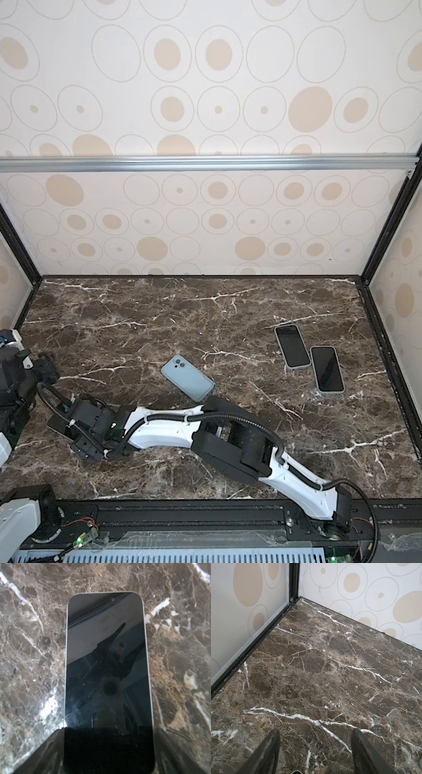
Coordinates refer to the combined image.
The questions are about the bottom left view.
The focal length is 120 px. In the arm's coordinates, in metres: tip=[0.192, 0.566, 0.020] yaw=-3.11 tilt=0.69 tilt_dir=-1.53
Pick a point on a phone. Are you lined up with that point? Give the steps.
Phone: at (108, 654)
Going straight down, the gripper lands at: (107, 735)
Error right in the image ≈ 0.001 m
Error up in the image ≈ 0.061 m
Image right, in the arm's axes = (cos(yaw), sin(yaw)) = (cos(-3.11), sin(-3.11)) = (-1.000, -0.032)
Image up, in the arm's axes = (-sin(yaw), cos(yaw)) = (0.032, -1.000)
Move = error right × image right + error up × image up = 0.001 × (-1.000, -0.032) + 0.061 × (0.032, -1.000) = (0.001, -0.061) m
Goal = tip + move = (0.192, 0.566) + (0.001, -0.061) = (0.193, 0.505) m
Distance to move = √(0.001² + (-0.061)²) = 0.061 m
Lined up (within 0.02 m)? 0.061 ≥ 0.02, so no
